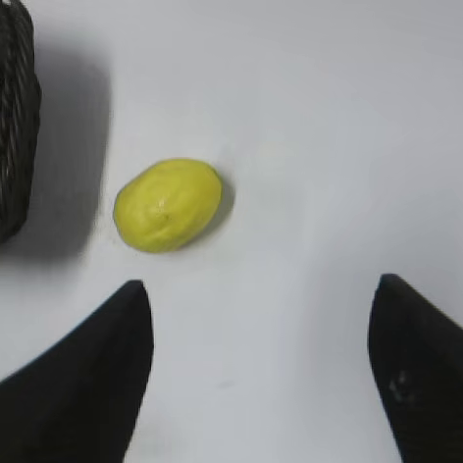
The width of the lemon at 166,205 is 8.1 cm.
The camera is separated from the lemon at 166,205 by 32.0 cm.
